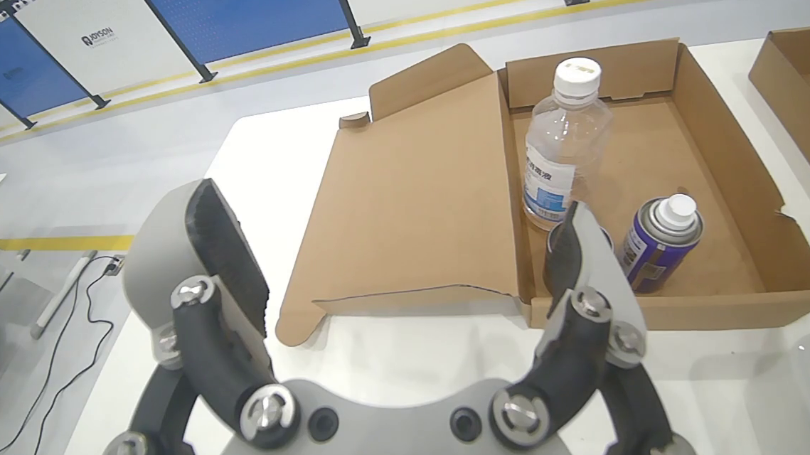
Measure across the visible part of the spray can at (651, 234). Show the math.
True size ≈ 4.4 cm
Edges: (633, 219), (681, 260)
Apparent size = √((681 − 633)² + (260 − 219)²) = 63 px
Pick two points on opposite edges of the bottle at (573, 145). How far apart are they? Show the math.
True size ≈ 5.8 cm
Edges: (527, 133), (601, 153)
Apparent size = √((601 − 527)² + (153 − 133)²) = 77 px
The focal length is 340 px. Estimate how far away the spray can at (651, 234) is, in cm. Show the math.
Depth = focal length × true size / apparent size = 340 × 4.4 / 63 = 23.7 cm
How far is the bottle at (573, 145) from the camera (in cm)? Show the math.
Depth = focal length × true size / apparent size = 340 × 5.8 / 77 = 25.6 cm
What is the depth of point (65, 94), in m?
3.343
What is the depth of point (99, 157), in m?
2.519
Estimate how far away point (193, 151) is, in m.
2.185
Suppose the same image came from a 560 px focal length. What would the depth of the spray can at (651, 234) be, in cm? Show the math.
Depth = focal length × true size / apparent size = 560 × 4.4 / 63 = 39.1 cm
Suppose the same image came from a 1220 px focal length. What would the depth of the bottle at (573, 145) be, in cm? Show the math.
Depth = focal length × true size / apparent size = 1220 × 5.8 / 77 = 91.9 cm
